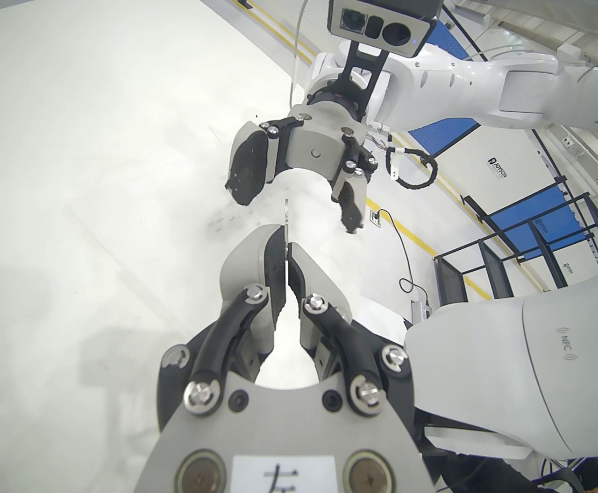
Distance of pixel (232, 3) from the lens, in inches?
83 inches
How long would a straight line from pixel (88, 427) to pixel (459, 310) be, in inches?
20 inches
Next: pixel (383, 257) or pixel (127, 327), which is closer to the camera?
pixel (127, 327)
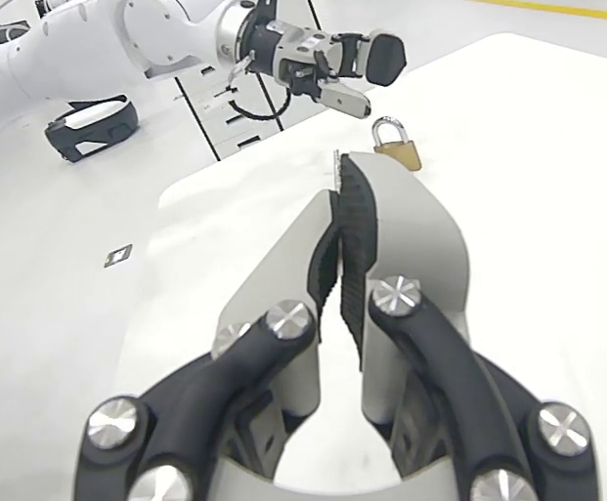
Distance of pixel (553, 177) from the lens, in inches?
15 inches
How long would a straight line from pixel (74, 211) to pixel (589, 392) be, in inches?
145 inches
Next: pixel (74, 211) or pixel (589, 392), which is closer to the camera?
pixel (589, 392)
